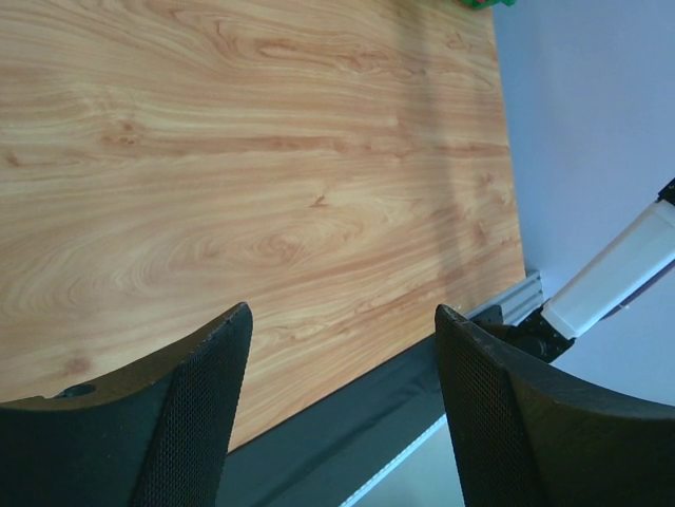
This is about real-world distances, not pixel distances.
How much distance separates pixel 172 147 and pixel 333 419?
0.314 m

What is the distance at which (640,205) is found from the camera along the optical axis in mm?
718

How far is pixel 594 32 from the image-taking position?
70.8cm

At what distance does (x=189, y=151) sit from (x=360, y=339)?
0.273 meters

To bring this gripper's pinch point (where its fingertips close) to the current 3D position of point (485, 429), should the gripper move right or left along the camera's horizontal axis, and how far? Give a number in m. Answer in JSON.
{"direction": "right", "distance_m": 0.033}

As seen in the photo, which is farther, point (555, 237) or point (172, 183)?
point (555, 237)

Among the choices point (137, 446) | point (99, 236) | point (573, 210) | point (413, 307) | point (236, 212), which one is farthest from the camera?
point (573, 210)

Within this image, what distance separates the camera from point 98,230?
0.964ft

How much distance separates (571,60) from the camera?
0.739 meters

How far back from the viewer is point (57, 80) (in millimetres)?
280

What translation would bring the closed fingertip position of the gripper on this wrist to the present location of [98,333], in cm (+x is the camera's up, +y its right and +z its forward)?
(-3.4, -17.5, 14.2)

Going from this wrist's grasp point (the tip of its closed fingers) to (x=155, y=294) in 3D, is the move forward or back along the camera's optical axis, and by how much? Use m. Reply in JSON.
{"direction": "forward", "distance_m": 0.171}

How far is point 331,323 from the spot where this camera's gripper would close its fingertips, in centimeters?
30.5

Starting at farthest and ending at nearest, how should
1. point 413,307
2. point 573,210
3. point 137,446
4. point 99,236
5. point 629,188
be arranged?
point 573,210
point 629,188
point 413,307
point 99,236
point 137,446

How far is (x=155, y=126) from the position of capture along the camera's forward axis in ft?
1.066

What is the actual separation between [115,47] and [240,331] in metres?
0.289

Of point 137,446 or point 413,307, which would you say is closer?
point 137,446

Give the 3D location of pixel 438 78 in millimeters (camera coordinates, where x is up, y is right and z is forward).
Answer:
(270, 142, 621)

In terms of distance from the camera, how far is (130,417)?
0.208 feet

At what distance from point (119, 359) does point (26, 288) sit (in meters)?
0.077

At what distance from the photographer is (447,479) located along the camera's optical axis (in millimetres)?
586

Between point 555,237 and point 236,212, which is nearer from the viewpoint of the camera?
point 236,212

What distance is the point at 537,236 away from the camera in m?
0.845

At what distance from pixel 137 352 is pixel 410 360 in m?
0.344

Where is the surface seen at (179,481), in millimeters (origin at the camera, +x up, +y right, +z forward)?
(-46, -34, 84)

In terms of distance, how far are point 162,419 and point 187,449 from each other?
0.016 metres

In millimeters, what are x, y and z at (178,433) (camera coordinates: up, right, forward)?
(-36, -34, 82)
